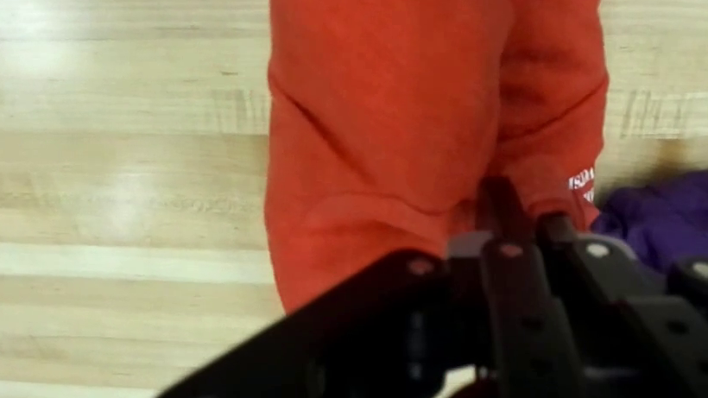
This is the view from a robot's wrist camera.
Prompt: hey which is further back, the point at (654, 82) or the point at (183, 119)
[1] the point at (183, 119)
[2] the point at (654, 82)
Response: 1

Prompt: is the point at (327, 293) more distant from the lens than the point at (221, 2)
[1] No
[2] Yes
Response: 1

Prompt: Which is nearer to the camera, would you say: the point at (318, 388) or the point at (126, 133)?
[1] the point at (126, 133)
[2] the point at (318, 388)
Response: 2

